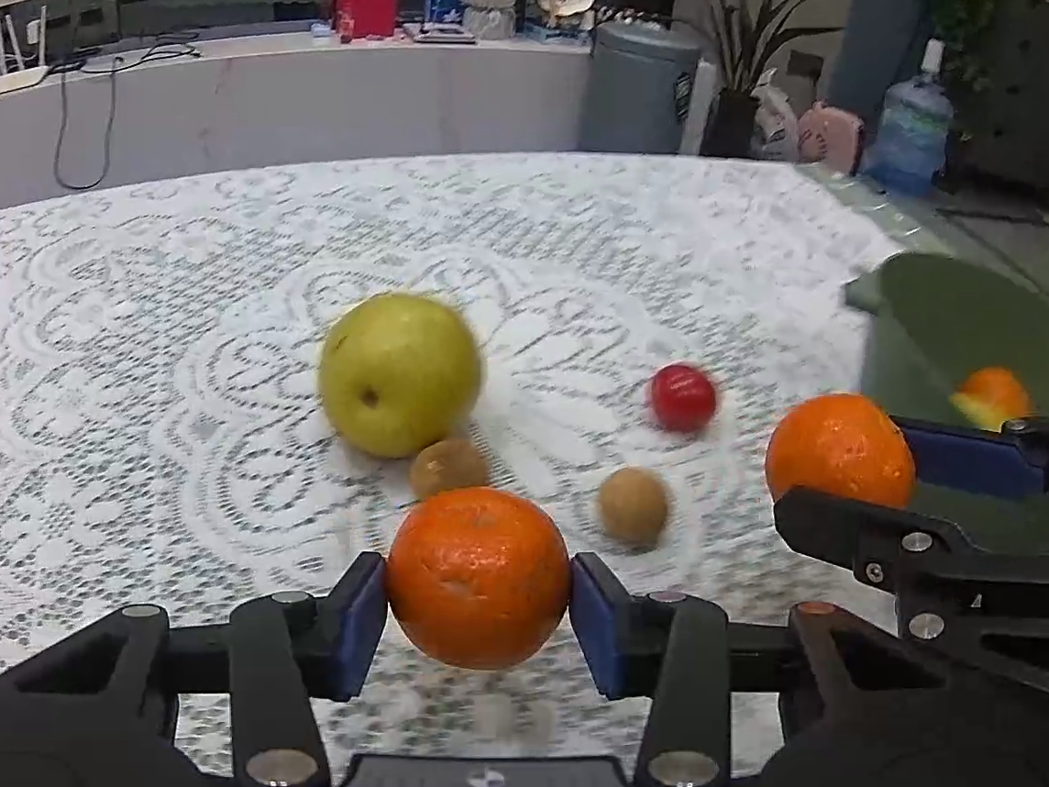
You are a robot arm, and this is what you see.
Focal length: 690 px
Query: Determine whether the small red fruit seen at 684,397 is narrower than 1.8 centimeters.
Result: No
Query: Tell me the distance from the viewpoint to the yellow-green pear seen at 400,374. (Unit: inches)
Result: Approx. 9.1 inches
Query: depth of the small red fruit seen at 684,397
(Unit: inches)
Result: Approx. 11.1 inches
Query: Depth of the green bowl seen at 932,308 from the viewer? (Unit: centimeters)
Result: Approx. 30.5 centimeters
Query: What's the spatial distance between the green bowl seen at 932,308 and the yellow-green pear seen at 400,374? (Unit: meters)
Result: Approx. 0.278 meters
